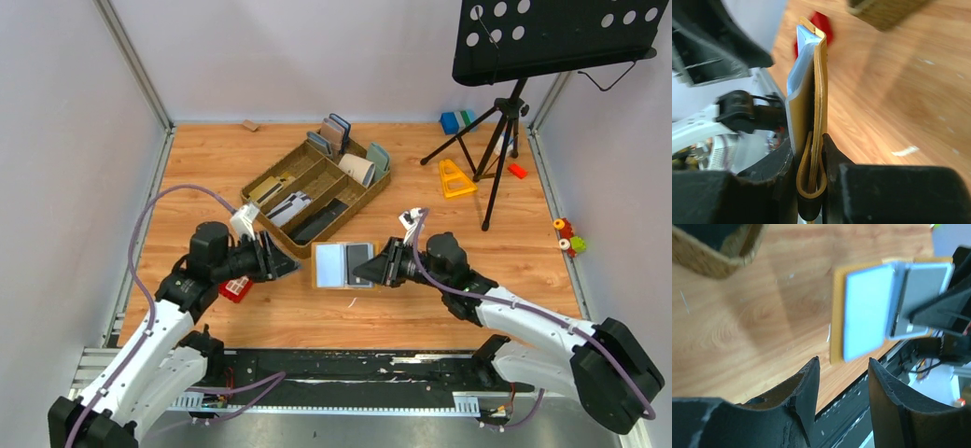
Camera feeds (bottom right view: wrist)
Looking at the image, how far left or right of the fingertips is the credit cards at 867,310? The TCP must translate sideways to align with the credit cards at 867,310, by 2.1 cm to the right.
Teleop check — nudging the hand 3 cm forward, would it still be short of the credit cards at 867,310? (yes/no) yes
